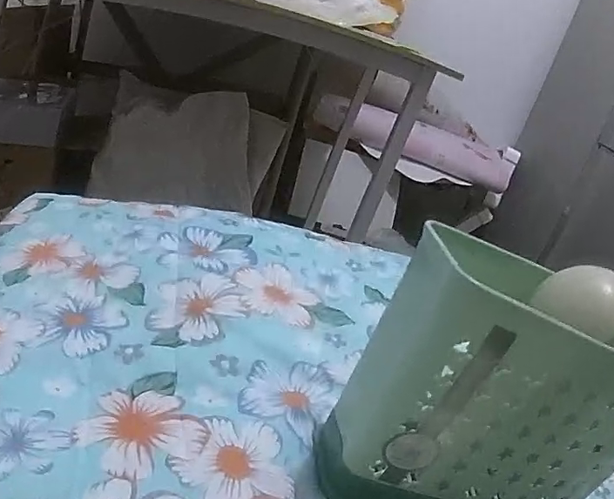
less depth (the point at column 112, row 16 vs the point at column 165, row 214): the point at column 165, row 214
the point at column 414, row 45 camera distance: 2.1 m
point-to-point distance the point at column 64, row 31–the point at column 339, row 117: 1.0 m
